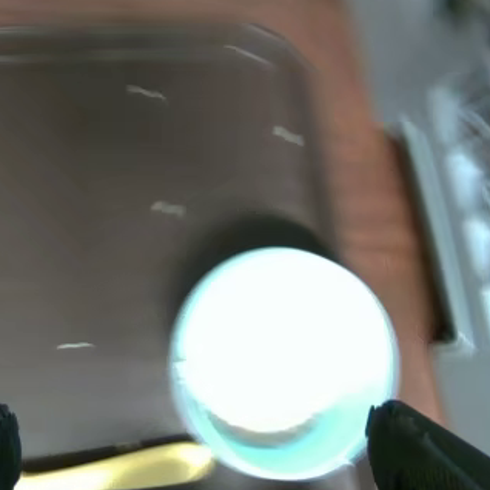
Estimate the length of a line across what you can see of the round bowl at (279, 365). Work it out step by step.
Physical size ≈ 12.1 cm
Edge pixels: (283, 247), (283, 479)
Apparent size = 479 - 247 = 232 px
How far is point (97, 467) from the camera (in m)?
0.276
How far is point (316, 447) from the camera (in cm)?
27.8
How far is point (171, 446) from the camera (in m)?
0.288
